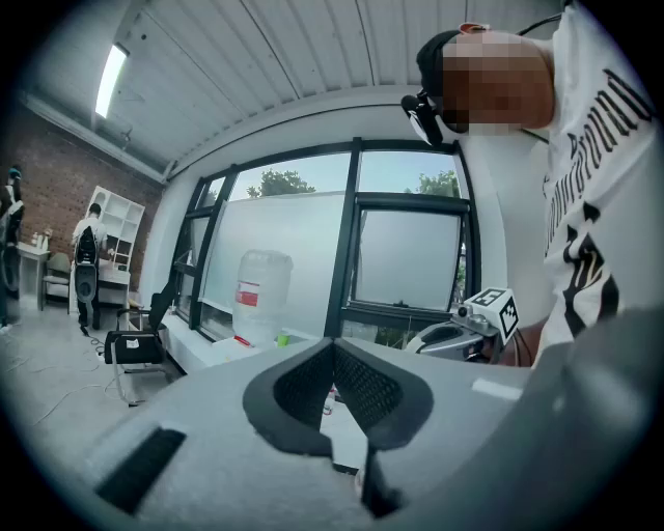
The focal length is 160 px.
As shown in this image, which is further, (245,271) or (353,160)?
(353,160)

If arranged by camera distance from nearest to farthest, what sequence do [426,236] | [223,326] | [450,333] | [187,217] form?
[450,333]
[426,236]
[223,326]
[187,217]

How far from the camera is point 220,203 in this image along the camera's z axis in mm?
1735

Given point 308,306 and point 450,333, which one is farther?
point 308,306

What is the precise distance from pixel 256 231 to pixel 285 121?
1132mm

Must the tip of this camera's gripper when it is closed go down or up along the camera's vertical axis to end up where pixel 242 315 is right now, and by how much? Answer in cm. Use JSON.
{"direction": "down", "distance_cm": 19.0}

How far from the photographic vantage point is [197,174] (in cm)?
205.2

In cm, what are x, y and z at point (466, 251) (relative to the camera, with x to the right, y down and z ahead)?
(92.0, -6.9, 86.1)

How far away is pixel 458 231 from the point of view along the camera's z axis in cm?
93.7

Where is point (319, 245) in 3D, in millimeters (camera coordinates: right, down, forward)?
(-74, -131, 1241)

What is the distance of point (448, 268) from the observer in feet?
3.19

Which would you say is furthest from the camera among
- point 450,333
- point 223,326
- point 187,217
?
point 187,217

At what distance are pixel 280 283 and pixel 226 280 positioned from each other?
117.4 cm

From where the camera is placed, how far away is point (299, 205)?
54.24 inches

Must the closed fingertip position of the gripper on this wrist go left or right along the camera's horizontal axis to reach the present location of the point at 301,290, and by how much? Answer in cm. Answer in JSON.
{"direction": "left", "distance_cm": 22.0}

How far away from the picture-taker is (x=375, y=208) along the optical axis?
113.3 centimetres

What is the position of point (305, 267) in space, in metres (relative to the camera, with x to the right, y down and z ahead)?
(-0.181, 0.041, 1.246)

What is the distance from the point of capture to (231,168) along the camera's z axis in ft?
5.88

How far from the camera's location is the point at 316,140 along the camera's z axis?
1.37m

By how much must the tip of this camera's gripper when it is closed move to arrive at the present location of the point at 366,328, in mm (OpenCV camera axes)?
(254, 401, 911)

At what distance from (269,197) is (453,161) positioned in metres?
1.78

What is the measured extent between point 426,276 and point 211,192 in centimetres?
304.6

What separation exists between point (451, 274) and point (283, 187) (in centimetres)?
168.6

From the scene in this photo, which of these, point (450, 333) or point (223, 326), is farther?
point (223, 326)

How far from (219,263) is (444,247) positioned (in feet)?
7.13

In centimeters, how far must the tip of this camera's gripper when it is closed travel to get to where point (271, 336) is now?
71.8

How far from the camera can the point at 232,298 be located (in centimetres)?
145.4
